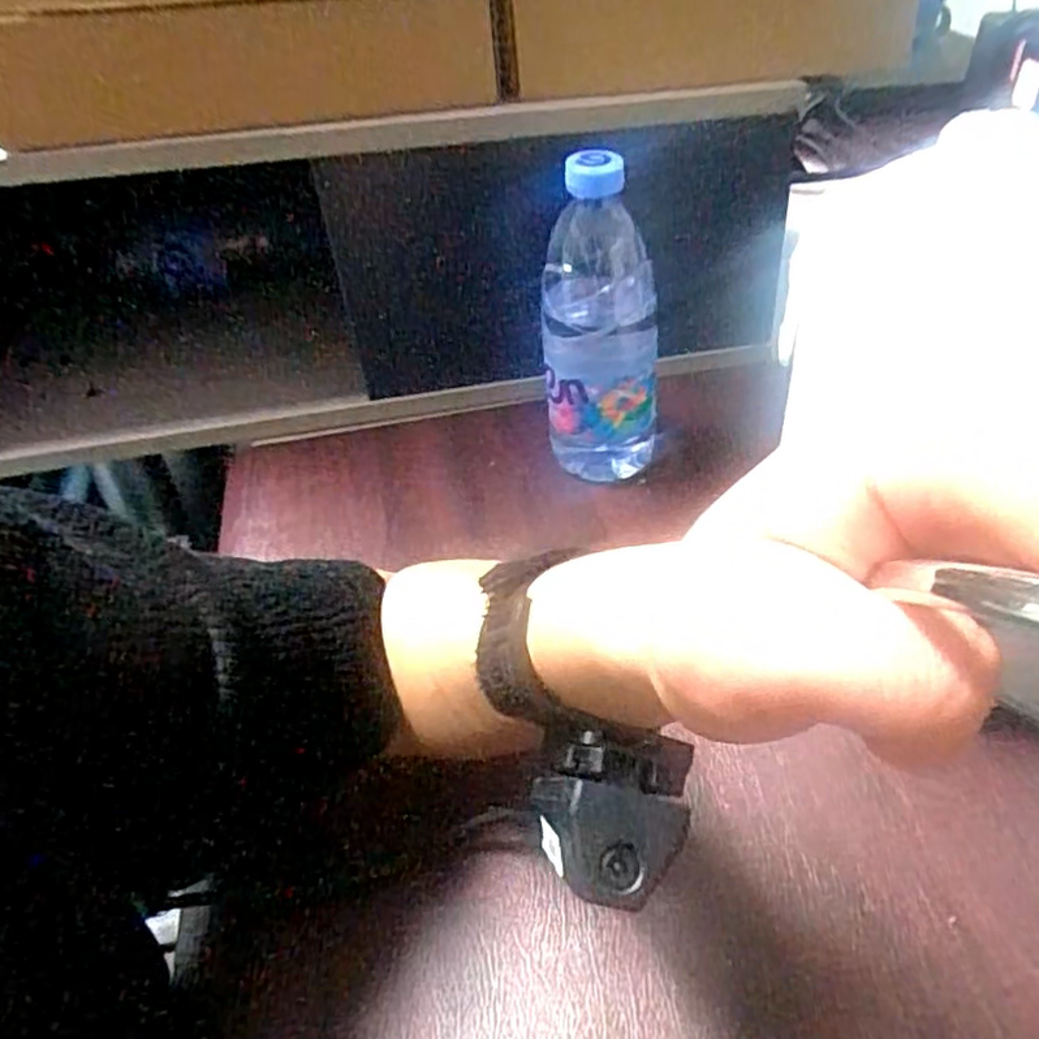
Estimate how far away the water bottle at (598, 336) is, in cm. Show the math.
Edges: (596, 148), (600, 483)
Physical span ≈ 21.0 cm
Span in pixels = √((600 - 596)² + (483 - 148)²) = 335 px
Focal length ≈ 820 px
Distance from the camera = focal length · physical span / span in pixels = 820 · 21.0 / 335 = 51.4 cm
